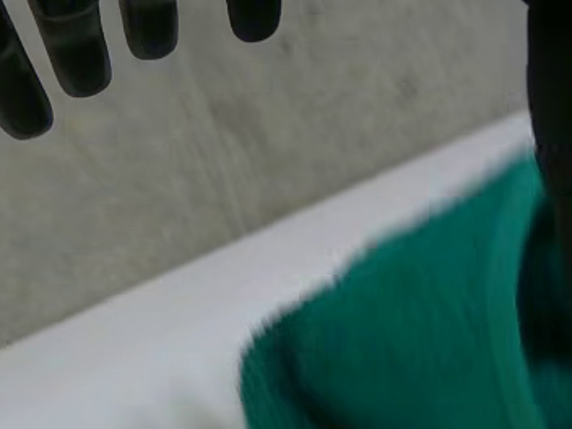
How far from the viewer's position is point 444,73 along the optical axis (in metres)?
0.671

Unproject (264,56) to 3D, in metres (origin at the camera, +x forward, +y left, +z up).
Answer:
(0.593, 0.020, 0.142)

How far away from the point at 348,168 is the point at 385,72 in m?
0.101

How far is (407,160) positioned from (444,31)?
134mm

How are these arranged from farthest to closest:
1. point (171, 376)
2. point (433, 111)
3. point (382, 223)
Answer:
point (433, 111), point (382, 223), point (171, 376)

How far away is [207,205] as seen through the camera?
22.93 inches

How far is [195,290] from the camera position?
1.629 feet

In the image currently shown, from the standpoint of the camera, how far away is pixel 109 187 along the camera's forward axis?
1.794 feet

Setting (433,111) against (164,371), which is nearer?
(164,371)

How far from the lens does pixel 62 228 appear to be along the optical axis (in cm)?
53.3

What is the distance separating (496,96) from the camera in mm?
700

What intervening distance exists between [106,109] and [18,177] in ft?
0.299

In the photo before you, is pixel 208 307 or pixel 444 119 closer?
pixel 208 307

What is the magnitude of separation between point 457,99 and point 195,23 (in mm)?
284

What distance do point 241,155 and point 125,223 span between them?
0.122 metres

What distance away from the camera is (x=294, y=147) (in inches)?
24.10

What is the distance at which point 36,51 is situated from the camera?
516 mm

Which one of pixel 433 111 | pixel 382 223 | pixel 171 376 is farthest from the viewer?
pixel 433 111

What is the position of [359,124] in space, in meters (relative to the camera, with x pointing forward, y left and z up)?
(0.638, -0.072, 0.087)

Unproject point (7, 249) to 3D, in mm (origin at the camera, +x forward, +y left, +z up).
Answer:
(517, 228, -29)

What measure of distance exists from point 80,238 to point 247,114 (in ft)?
0.608

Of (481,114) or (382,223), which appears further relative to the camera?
(481,114)

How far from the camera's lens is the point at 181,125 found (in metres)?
0.568
